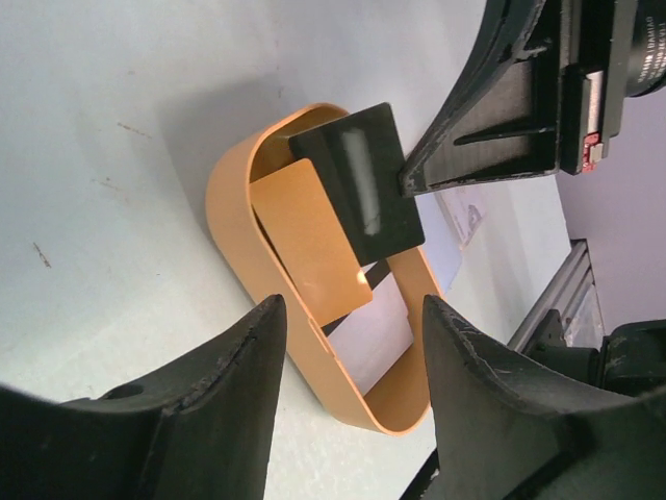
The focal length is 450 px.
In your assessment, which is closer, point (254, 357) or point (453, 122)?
point (254, 357)

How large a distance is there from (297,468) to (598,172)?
2.087ft

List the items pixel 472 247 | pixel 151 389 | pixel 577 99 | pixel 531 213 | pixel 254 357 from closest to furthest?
pixel 151 389 < pixel 254 357 < pixel 577 99 < pixel 472 247 < pixel 531 213

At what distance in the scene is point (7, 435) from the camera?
36mm

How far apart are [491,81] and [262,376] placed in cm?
17.1

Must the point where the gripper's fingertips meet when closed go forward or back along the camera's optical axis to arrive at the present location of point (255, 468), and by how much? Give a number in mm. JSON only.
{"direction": "back", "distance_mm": 47}

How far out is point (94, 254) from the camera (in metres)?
0.19

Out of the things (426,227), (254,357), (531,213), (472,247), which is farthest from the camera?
(531,213)

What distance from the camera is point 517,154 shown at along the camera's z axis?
0.751 feet

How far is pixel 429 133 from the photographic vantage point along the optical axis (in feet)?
0.75

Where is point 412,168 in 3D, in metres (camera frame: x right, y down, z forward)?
(0.041, -0.042, 0.227)

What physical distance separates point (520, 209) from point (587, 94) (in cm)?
34.8

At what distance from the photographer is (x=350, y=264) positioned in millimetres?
243

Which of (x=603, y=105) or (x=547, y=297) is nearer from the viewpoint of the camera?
(x=603, y=105)

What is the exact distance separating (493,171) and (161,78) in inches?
6.74

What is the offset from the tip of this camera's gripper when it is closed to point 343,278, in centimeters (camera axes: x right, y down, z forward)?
(-0.1, -0.3, 9.6)

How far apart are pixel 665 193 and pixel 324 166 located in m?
0.62

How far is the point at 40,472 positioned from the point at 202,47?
0.773 feet

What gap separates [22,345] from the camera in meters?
0.17

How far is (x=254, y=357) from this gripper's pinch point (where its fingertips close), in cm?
5.6

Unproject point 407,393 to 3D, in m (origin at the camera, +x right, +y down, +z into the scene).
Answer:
(0.048, 0.092, 0.284)

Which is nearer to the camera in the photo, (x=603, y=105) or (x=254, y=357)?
(x=254, y=357)

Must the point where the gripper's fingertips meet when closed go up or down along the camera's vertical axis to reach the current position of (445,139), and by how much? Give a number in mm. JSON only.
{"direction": "up", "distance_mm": 74}

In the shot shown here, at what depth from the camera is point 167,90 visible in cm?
21.9

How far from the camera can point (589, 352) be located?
1.465ft

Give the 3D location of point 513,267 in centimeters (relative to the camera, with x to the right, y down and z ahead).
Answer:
(20.4, 2.0, 49.3)

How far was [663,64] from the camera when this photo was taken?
206mm
